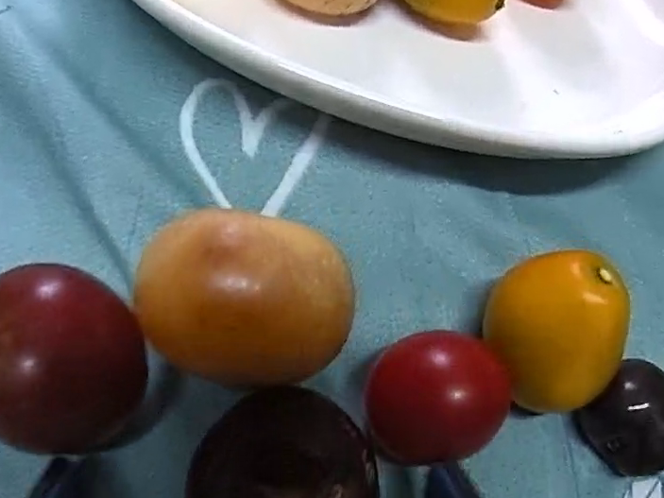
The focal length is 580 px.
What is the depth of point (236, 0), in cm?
17.1
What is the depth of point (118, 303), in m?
0.11
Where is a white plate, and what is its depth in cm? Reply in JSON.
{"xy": [606, 73], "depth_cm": 17.9}
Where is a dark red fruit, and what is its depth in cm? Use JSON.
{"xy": [60, 354], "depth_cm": 10.3}
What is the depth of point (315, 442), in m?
0.11
